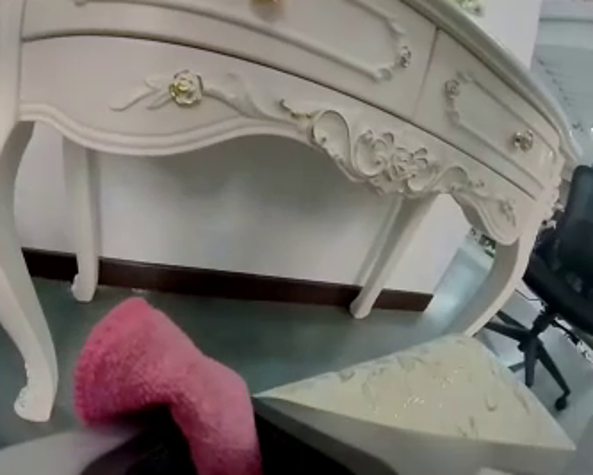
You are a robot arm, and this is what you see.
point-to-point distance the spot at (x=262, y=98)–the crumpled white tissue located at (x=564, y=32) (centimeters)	crumpled white tissue not visible
